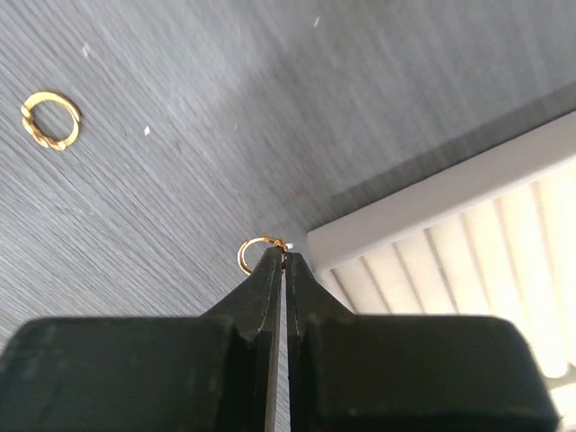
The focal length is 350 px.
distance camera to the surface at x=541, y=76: 5.3 in
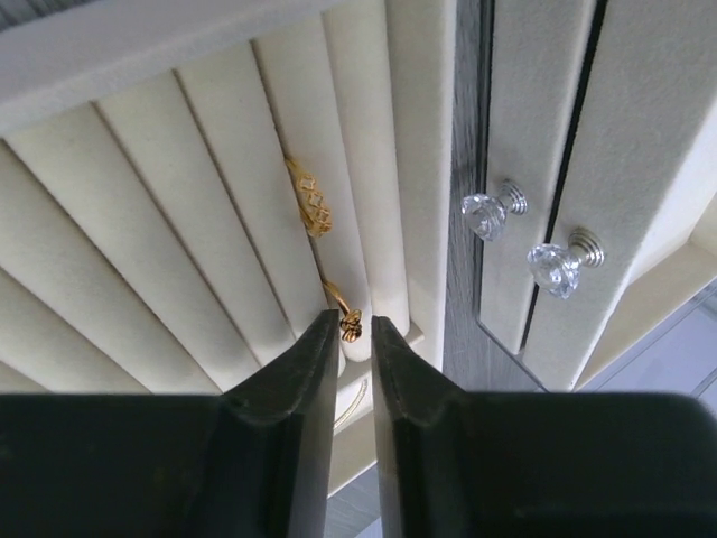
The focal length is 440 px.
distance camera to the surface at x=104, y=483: 1.2 in
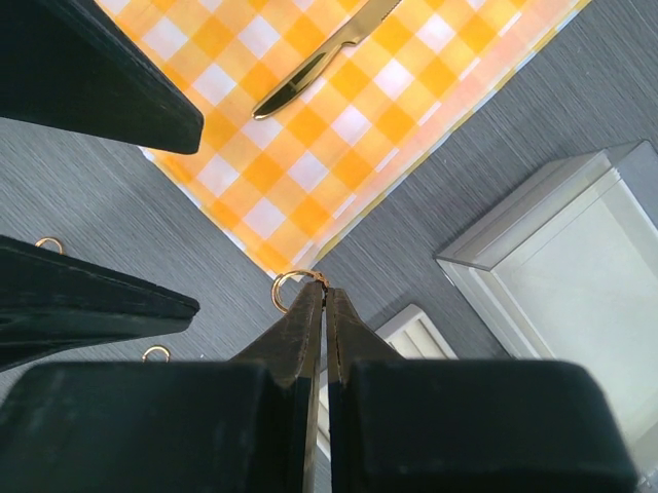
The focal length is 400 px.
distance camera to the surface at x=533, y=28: 13.4 in
